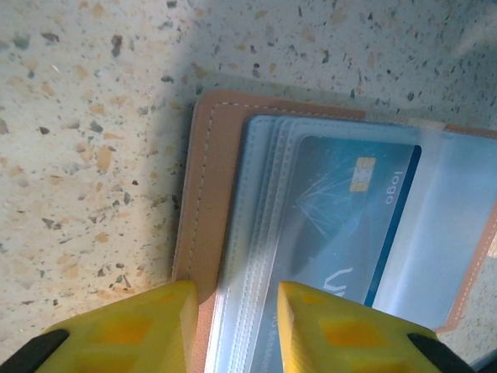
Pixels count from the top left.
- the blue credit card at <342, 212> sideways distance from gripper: 3 cm to the right
